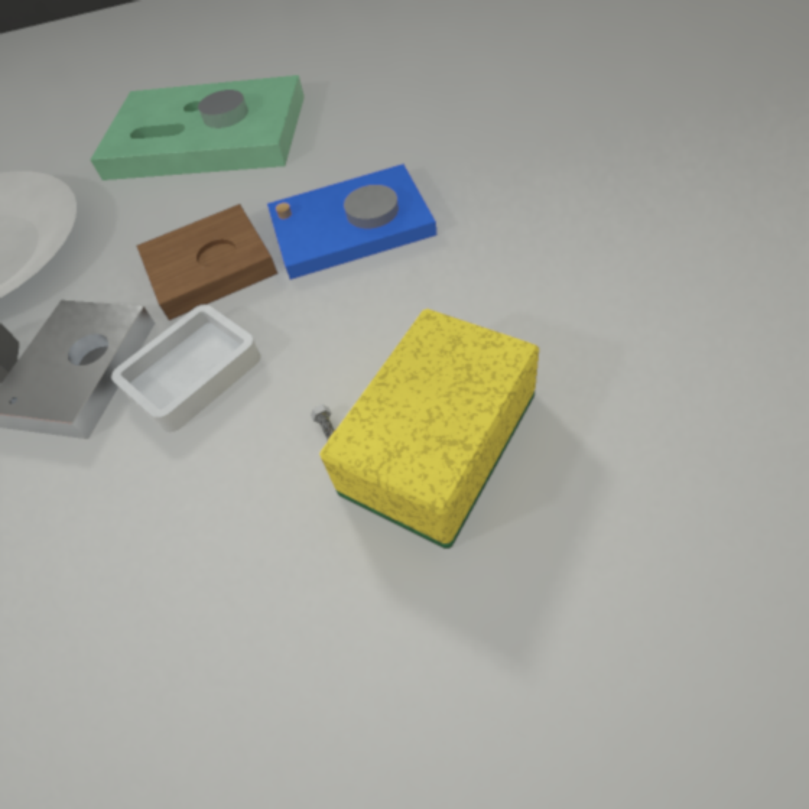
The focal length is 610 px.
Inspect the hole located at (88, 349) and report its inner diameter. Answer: 1.0 inches
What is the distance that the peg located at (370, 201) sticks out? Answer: 0.3 inches
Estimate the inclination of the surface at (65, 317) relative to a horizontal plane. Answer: 0 degrees
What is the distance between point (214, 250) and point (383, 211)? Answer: 4.6 inches
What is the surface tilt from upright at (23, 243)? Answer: 90 degrees
